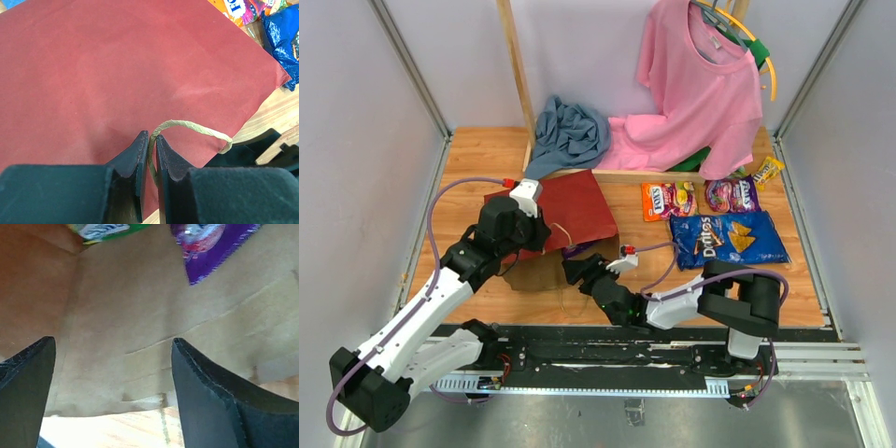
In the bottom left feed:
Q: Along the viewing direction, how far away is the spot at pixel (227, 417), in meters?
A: The camera is 0.076 m from the spot at pixel (227, 417).
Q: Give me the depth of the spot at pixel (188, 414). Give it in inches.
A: Close to 4.7 in.
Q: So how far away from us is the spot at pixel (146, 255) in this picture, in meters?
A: Around 0.278 m.
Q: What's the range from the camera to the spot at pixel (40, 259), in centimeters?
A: Around 34.3 cm.
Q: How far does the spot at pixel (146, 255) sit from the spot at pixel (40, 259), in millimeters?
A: ~144 mm
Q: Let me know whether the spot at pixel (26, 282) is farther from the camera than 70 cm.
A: no
